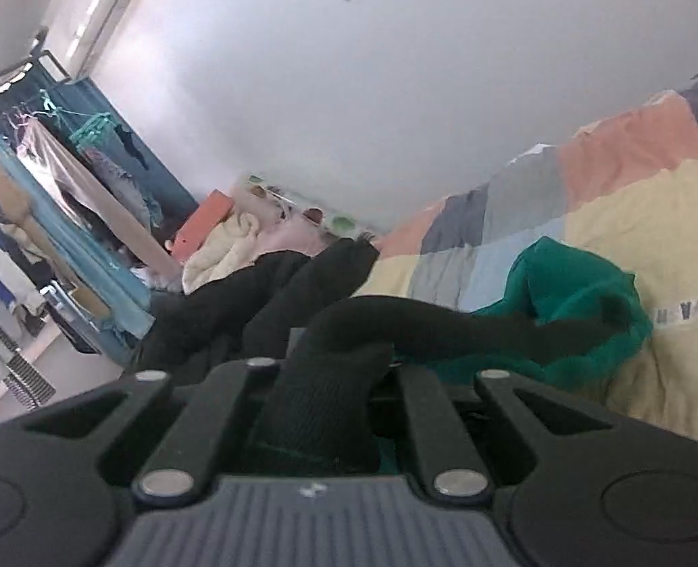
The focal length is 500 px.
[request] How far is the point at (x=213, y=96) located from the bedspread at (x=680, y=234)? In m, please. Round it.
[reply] Best guess: 2.10 m.
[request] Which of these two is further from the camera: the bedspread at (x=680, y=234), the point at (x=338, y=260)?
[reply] I think the point at (x=338, y=260).
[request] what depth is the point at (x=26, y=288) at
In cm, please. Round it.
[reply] Around 172 cm.
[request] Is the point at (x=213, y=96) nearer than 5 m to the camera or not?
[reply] yes
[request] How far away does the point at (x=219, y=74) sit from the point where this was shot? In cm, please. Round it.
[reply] 203 cm or so.
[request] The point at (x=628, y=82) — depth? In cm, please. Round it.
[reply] Approximately 136 cm.
